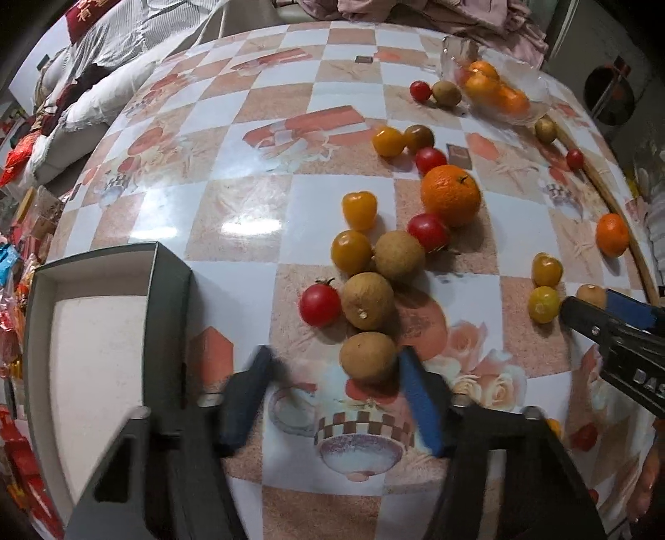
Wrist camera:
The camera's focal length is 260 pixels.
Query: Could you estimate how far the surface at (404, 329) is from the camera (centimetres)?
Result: 12.7
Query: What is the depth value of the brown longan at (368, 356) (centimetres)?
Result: 10.7
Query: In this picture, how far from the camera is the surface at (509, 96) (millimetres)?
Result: 146
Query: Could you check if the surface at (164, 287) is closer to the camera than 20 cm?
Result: yep
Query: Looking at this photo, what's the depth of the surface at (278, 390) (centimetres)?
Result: 12.1
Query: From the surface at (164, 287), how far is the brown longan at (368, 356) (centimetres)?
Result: 10.7
